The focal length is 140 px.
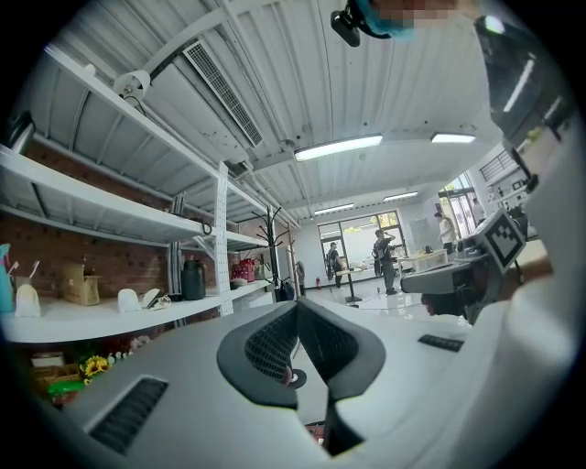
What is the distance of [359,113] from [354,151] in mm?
844

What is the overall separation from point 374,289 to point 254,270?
3587mm

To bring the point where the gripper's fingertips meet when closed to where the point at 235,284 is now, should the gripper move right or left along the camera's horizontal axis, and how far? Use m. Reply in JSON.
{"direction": "left", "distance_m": 0.455}

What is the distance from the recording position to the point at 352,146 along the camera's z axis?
1547 mm

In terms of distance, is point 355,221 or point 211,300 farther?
point 355,221

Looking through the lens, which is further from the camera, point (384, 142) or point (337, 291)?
point (337, 291)

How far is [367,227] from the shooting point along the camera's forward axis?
502.5cm

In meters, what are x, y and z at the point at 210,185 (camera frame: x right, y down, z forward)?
(-0.715, -0.401, 1.024)

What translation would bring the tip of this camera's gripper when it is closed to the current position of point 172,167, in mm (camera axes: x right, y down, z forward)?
(-819, -491, 574)

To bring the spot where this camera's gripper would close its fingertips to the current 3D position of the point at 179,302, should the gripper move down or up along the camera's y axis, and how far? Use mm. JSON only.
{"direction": "down", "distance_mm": 290}

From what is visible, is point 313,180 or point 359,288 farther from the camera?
point 359,288

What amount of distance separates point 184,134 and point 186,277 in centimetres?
144.9

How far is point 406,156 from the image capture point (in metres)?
2.293

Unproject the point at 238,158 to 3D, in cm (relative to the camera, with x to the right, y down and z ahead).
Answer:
(-72.3, -96.5, 157.2)

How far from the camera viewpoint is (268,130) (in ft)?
5.244

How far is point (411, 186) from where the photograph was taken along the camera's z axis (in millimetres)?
3302

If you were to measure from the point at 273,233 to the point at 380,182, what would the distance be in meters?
3.657

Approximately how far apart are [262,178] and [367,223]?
4.344m

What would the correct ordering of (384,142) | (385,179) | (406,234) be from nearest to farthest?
(384,142)
(385,179)
(406,234)

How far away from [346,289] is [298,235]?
2.610 m

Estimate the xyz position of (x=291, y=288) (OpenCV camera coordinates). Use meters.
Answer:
(-0.028, 0.496, 1.183)

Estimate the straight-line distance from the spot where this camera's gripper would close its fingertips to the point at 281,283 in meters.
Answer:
1.186

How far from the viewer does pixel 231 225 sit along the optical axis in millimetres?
1890

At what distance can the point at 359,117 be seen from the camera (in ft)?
4.822

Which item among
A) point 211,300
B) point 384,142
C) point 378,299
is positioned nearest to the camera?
point 211,300

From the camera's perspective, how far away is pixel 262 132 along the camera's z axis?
5.282 ft

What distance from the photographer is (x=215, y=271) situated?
2.495 ft
